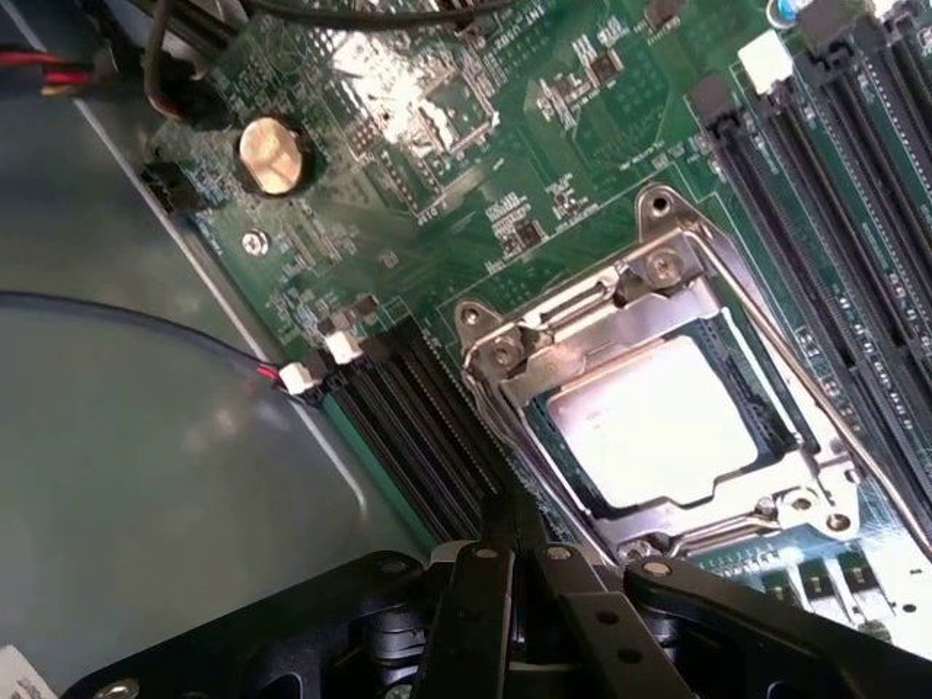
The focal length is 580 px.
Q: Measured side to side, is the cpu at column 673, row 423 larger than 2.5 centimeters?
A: Yes
